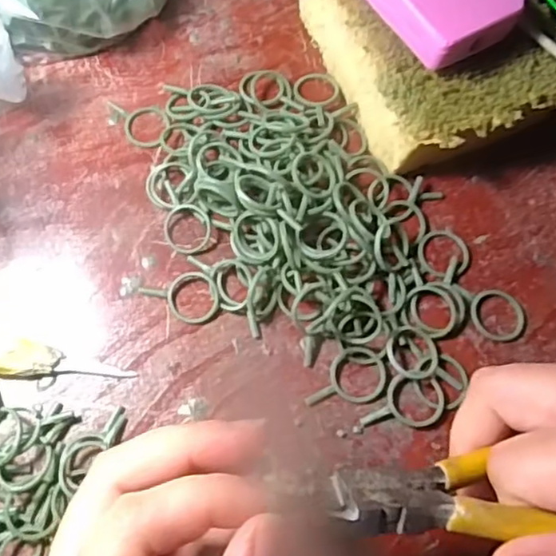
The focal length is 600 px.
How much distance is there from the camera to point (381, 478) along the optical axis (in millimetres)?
197

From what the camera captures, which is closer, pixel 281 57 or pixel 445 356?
pixel 445 356

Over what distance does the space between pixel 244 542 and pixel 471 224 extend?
0.18 meters

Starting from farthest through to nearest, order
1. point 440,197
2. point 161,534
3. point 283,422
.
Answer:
point 440,197
point 283,422
point 161,534

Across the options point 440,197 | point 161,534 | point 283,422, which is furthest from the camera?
point 440,197

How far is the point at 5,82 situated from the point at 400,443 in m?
0.23

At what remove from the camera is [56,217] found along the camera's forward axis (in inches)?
10.65

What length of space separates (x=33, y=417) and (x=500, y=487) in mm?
170

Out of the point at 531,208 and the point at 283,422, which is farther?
the point at 531,208

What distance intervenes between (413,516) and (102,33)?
0.25 metres

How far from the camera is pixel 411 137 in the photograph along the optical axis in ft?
0.86

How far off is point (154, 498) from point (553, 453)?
0.12 m

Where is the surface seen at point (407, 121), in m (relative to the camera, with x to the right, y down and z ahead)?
(0.055, -0.067, 0.261)

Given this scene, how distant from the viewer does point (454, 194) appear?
294 millimetres

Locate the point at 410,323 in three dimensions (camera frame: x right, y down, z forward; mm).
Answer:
(56, 19, 270)

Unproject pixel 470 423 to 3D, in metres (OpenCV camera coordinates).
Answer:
(0.066, 0.050, 0.225)

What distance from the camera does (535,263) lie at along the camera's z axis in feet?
0.94

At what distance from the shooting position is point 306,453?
25.3cm

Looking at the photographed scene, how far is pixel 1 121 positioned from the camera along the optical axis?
281mm

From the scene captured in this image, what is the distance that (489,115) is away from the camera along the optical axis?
26.2cm

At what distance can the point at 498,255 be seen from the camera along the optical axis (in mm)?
286

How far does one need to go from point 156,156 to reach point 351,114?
0.10m
